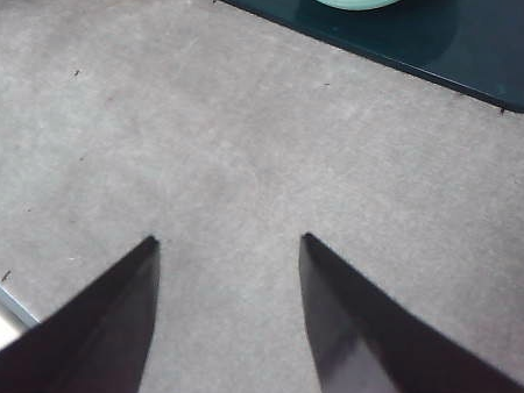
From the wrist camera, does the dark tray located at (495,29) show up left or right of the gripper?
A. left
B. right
B
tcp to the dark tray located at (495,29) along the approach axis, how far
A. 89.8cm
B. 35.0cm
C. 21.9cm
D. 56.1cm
C
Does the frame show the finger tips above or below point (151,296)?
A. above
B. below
A
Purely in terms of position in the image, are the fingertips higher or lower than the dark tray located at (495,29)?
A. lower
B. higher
A
